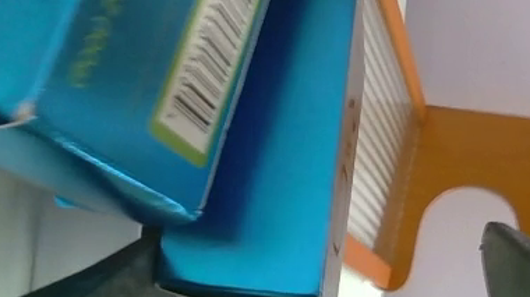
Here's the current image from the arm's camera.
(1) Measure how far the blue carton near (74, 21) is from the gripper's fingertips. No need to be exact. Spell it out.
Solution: nine centimetres
